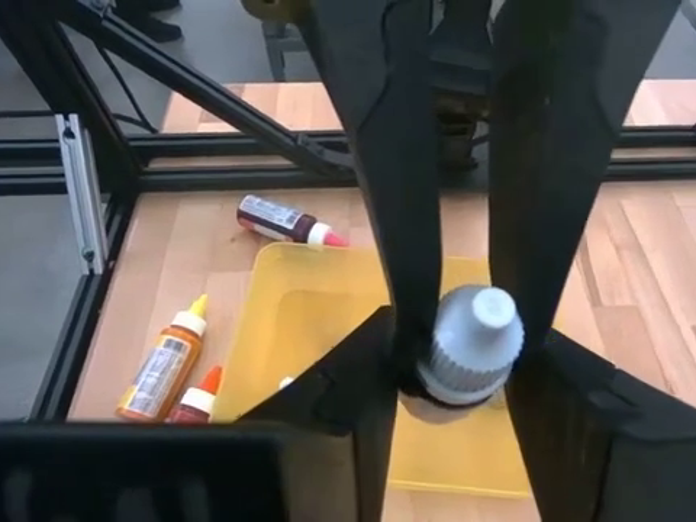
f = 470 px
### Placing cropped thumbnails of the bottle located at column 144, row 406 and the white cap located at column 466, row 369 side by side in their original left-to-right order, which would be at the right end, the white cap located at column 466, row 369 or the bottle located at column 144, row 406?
the white cap

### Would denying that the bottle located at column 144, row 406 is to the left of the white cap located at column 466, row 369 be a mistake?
yes

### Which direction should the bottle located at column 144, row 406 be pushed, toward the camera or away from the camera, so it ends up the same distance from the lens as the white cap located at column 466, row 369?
toward the camera

